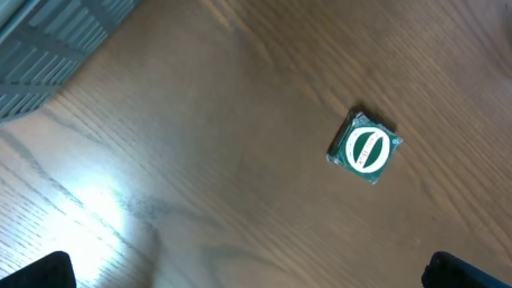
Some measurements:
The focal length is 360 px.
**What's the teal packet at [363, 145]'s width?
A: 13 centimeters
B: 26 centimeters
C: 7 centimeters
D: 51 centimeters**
C: 7 centimeters

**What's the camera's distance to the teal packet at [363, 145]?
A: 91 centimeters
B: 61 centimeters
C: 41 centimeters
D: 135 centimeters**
C: 41 centimeters

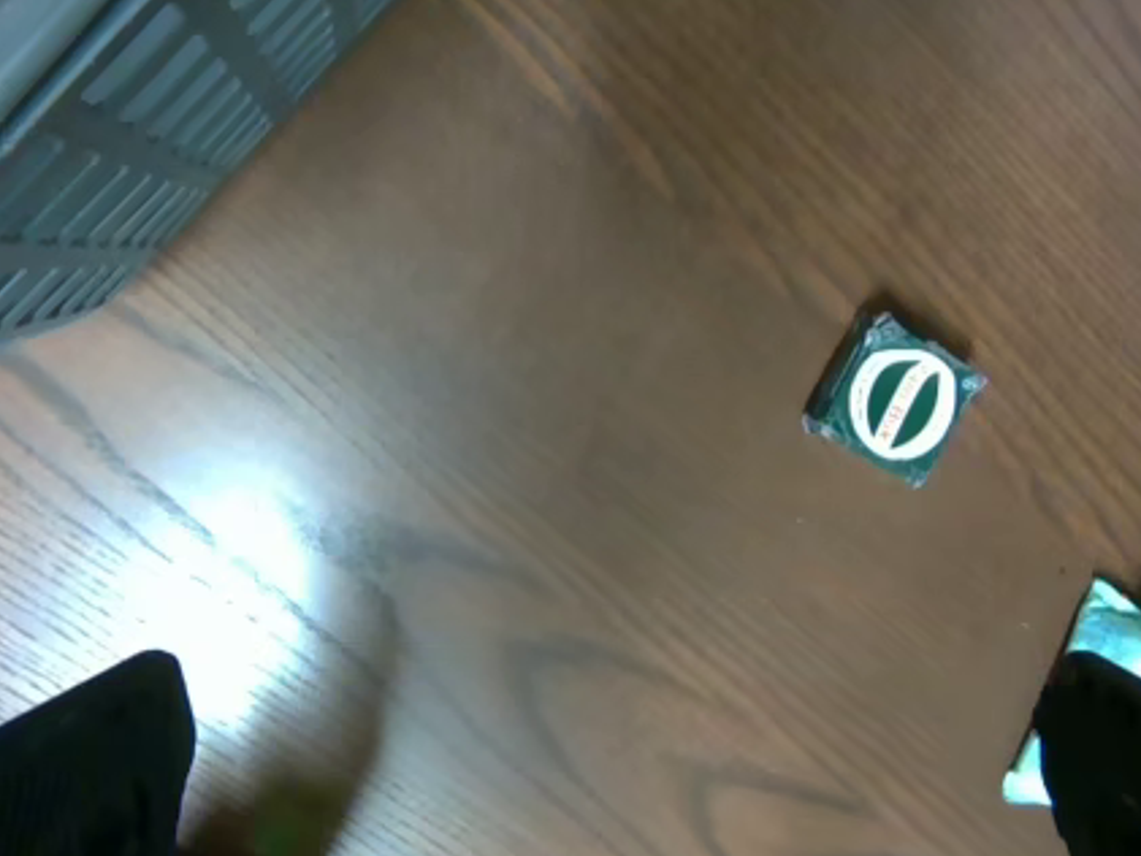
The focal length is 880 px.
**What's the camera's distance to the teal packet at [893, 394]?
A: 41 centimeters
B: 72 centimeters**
A: 41 centimeters

